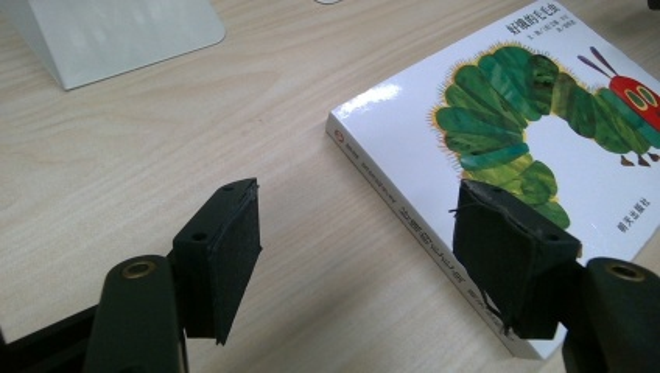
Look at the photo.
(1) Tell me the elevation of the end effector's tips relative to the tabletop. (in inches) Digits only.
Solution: 1.5
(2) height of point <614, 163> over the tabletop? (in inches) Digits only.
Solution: 0.7
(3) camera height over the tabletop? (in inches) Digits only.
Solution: 5.6
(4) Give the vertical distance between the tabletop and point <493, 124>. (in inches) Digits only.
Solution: 0.7
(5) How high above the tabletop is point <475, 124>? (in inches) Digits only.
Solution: 0.7
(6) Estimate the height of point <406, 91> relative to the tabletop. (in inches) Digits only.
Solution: 0.7
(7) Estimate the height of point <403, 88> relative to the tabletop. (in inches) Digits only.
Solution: 0.7
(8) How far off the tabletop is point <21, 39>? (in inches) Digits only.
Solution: 0.0
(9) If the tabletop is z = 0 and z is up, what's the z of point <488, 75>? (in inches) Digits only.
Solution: 0.7
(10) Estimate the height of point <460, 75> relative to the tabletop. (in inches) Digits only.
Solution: 0.7
